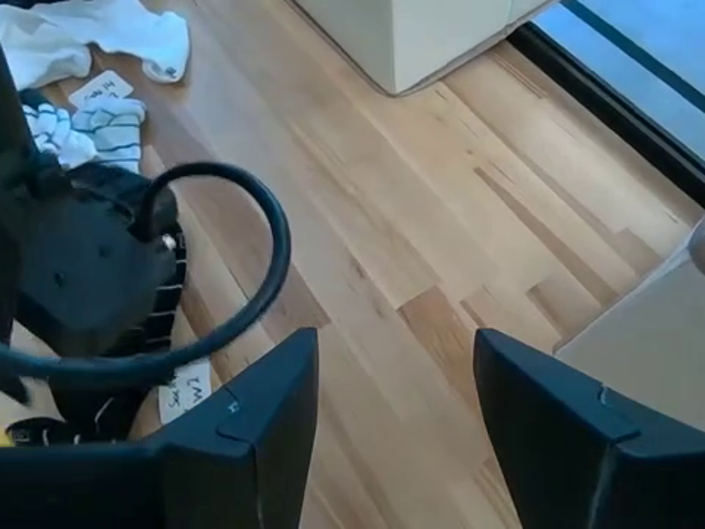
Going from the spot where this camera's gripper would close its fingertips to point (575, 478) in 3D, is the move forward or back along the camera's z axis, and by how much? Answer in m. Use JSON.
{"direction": "back", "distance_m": 0.042}

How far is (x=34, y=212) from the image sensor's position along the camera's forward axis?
19.6cm

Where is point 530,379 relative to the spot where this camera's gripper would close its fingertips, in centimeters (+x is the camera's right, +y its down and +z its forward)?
(1.7, 0.0, -3.0)

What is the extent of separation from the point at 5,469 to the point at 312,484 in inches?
11.68

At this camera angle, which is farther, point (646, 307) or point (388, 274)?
point (388, 274)

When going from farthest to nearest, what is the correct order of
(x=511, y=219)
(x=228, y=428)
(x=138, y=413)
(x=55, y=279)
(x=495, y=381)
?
(x=511, y=219)
(x=138, y=413)
(x=55, y=279)
(x=495, y=381)
(x=228, y=428)

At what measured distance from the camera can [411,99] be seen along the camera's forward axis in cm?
45.6

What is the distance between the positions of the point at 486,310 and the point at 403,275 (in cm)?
6.9

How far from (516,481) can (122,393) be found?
0.308m

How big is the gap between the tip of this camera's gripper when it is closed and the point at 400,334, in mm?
243

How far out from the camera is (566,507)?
69mm

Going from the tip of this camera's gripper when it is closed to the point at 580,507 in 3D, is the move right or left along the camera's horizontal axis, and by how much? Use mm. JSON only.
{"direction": "right", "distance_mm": 19}

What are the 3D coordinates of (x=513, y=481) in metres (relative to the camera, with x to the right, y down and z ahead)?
(0.030, 0.040, 0.087)

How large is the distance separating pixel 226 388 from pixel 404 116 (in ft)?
1.348

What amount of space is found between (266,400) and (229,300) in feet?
0.992

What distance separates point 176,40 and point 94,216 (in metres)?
0.347

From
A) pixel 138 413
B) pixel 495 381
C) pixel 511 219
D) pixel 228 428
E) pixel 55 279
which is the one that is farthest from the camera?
pixel 511 219

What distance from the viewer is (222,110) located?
0.449 metres

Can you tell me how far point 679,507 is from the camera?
0.048 m

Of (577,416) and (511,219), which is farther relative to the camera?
(511,219)

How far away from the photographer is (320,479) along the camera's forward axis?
305 mm

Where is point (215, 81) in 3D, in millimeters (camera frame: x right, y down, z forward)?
(-134, -179, 467)

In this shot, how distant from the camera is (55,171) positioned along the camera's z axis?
0.669 feet

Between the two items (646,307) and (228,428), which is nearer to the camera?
(228,428)

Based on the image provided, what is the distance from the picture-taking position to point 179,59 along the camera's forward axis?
1.531ft

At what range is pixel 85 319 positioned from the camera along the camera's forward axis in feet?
0.607

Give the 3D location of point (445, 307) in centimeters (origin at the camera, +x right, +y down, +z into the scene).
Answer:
(7.1, 3.3, 35.9)
